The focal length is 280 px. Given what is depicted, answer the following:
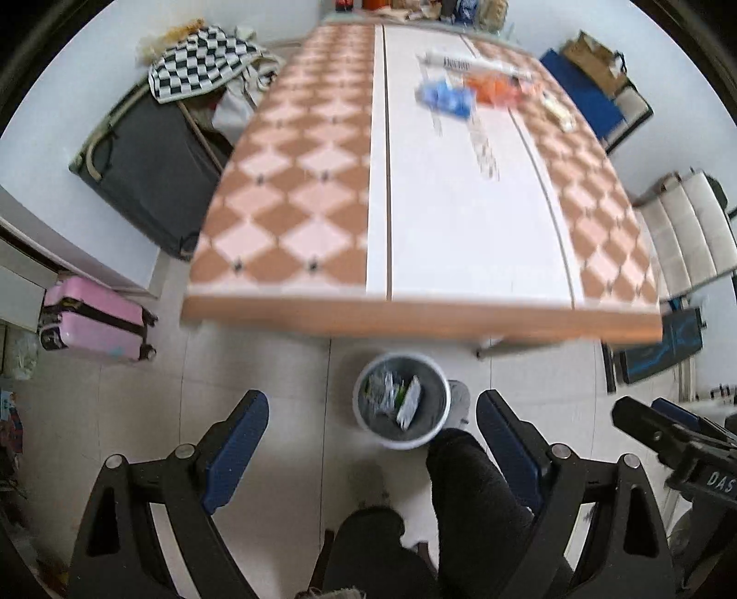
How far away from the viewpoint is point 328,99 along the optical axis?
0.343 metres

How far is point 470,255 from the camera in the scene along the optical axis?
274mm

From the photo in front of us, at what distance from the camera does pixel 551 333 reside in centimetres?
25.9

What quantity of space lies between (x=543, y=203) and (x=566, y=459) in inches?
13.60

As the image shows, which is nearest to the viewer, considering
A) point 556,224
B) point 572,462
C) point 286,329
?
point 572,462

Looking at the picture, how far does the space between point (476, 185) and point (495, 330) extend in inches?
6.92

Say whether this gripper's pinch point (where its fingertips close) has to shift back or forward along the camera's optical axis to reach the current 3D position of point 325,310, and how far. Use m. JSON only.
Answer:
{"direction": "forward", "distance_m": 0.121}

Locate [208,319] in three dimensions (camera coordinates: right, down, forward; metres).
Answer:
(-0.162, 0.008, 0.245)

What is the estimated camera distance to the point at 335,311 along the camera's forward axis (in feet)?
0.826

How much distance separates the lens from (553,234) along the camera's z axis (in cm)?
28.9

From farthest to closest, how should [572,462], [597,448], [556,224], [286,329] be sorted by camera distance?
[597,448]
[556,224]
[286,329]
[572,462]

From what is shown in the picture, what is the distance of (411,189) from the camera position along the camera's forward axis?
294 mm

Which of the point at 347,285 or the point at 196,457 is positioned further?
the point at 347,285

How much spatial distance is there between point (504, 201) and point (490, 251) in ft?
0.264

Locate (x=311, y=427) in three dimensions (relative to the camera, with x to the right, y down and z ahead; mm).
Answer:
(-203, 380, 857)

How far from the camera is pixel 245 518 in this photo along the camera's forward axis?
2.440ft

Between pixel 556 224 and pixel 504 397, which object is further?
pixel 504 397

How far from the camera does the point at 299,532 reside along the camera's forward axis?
748 millimetres

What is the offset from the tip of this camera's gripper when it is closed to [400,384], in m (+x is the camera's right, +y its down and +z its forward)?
(0.082, 0.179, 0.680)

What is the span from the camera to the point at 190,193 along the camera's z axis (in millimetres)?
849

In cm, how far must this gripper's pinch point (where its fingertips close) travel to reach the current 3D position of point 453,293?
16.0

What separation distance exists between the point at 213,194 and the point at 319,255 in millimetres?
1046

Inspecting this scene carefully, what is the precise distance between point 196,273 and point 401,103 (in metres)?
0.370

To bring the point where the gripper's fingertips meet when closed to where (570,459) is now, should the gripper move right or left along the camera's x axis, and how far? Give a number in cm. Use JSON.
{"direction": "right", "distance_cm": 6.1}

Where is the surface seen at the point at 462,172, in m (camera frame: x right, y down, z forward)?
(0.110, -0.172, 0.306)

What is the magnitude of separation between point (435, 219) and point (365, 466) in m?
0.823
